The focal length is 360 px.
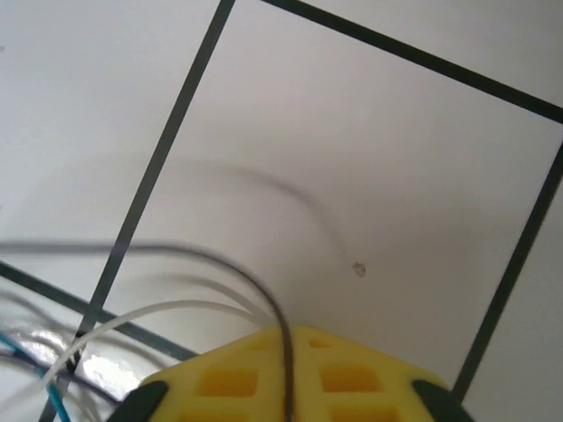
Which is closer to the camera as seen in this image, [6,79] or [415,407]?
[415,407]

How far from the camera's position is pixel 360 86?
96 mm

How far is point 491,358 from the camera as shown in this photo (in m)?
0.094

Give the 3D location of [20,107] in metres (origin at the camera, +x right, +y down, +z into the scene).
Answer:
(-0.074, -0.030, 0.101)

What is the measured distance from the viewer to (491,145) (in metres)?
0.094

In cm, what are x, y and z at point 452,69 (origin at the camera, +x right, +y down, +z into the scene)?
(4.6, -3.8, 9.5)

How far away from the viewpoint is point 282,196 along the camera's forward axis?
0.318ft

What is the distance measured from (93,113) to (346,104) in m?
0.070

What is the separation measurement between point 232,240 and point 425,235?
52mm

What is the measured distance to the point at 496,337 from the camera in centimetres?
9.4

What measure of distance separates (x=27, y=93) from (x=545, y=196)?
0.145m

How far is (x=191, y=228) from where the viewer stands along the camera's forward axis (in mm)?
98

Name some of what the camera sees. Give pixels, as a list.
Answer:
- dark grey cable [265,292]

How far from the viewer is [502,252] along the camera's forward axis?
0.094 meters

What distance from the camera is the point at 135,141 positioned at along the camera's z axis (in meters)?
0.099

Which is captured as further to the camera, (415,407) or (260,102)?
(260,102)
